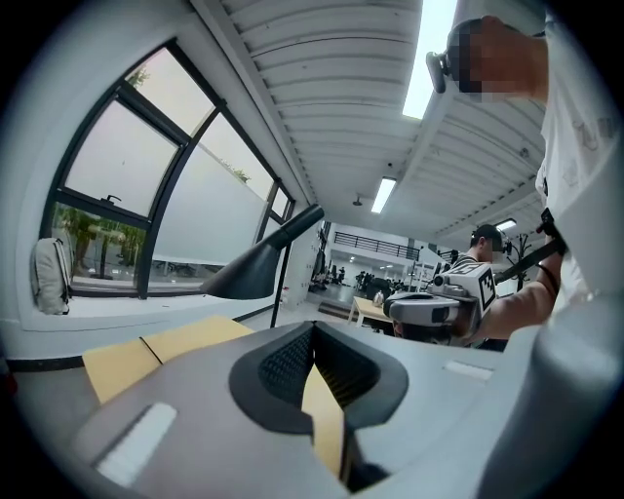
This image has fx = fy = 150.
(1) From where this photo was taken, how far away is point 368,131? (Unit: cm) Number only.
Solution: 150.6
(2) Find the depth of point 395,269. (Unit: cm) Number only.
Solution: 479.1
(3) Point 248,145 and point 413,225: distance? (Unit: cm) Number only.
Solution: 437.2
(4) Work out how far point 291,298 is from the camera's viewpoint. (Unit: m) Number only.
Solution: 3.193
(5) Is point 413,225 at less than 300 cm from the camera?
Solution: no
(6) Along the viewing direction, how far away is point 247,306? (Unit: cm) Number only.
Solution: 212.5
